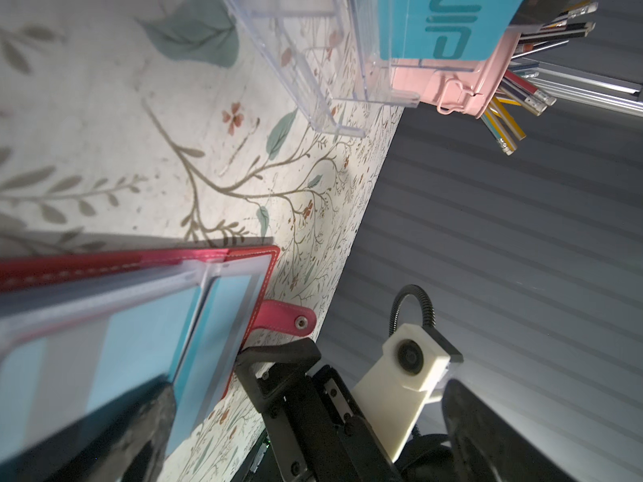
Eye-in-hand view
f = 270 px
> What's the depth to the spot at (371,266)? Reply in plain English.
Its depth is about 670 mm.
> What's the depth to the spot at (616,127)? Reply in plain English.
Its depth is about 572 mm.
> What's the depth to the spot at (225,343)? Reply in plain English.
Its depth is about 139 mm.
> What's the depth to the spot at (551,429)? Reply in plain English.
Its depth is about 595 mm.
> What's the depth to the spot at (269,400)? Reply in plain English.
Its depth is about 210 mm.
